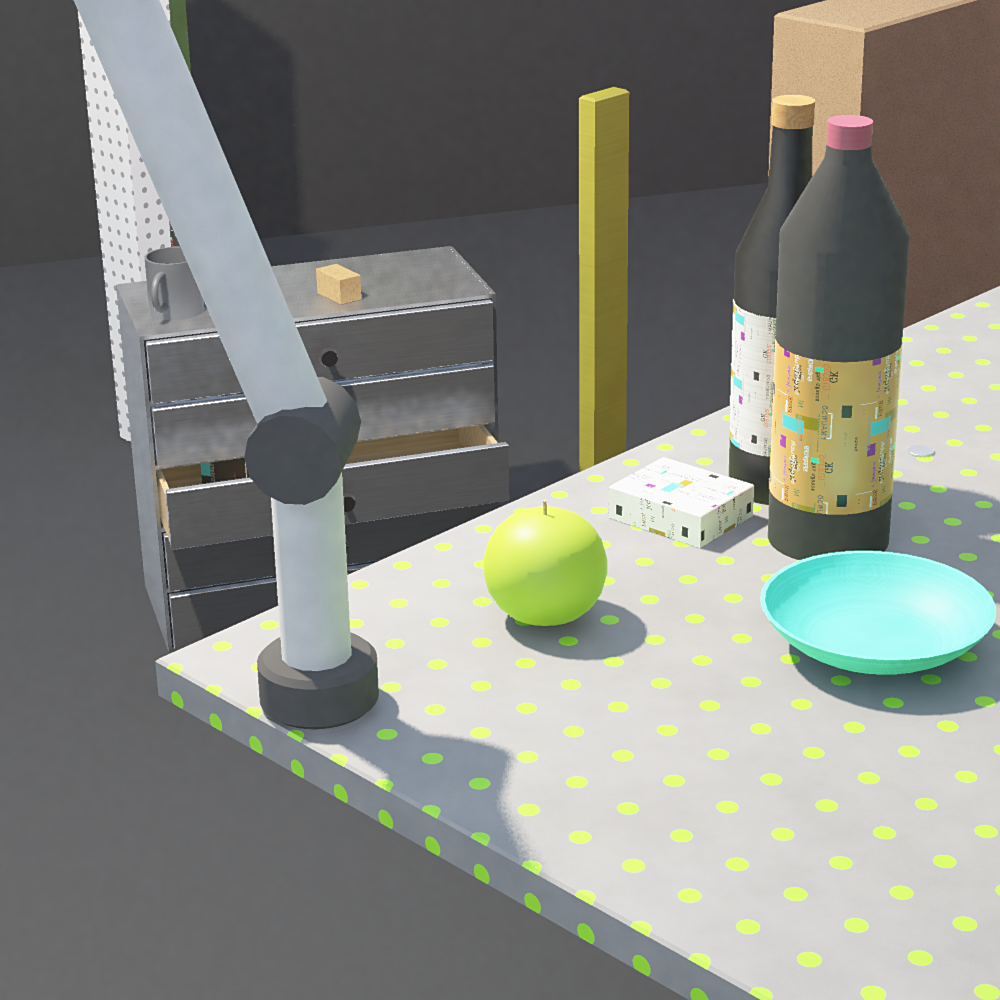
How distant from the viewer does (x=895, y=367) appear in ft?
4.904

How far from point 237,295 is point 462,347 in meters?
1.893

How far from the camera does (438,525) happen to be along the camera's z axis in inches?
127.47

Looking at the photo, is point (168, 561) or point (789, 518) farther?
point (168, 561)

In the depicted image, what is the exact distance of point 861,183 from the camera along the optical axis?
4.734ft

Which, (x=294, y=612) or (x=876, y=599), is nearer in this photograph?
(x=294, y=612)

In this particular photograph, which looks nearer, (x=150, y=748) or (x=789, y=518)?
(x=789, y=518)

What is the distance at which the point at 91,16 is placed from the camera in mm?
1186

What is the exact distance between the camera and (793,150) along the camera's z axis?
60.48 inches

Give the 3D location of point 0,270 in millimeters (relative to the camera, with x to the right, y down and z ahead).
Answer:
(-1108, -509, 4794)

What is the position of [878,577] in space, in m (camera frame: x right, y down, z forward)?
(0.259, 0.053, 1.481)

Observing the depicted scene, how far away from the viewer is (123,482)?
12.320 ft

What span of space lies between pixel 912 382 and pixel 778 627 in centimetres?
52.2

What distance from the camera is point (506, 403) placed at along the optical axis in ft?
13.286

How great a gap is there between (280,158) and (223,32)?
315mm

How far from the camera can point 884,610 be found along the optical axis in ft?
4.811

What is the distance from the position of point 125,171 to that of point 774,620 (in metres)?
2.471
